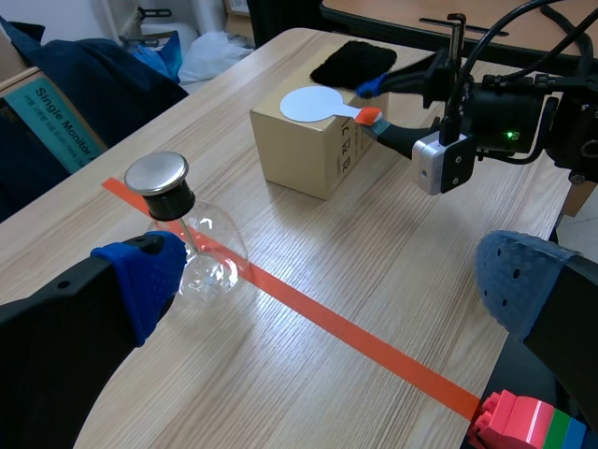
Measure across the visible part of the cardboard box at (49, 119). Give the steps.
Real span ≈ 8.1 cm
Edge pixels: (31, 138), (68, 100)
Span in the image = √((68 - 31)² + (138 - 100)²) = 53 px
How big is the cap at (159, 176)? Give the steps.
Real span ≈ 5.4 cm
Edge pixels: (142, 157), (188, 210)
Span in the image = √((188 - 142)² + (210 - 157)²) = 70 px
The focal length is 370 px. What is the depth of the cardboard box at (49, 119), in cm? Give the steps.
Depth = focal length · real span / span in the image = 370 · 8.1 / 53 = 56.5 cm
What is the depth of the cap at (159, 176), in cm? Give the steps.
Depth = focal length · real span / span in the image = 370 · 5.4 / 70 = 28.5 cm
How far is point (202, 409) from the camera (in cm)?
31.7
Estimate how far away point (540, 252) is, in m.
0.084
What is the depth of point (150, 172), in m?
0.283
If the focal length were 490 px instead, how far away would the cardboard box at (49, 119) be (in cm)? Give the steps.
Depth = focal length · real span / span in the image = 490 · 8.1 / 53 = 74.9 cm
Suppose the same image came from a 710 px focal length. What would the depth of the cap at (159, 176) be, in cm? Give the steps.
Depth = focal length · real span / span in the image = 710 · 5.4 / 70 = 54.8 cm
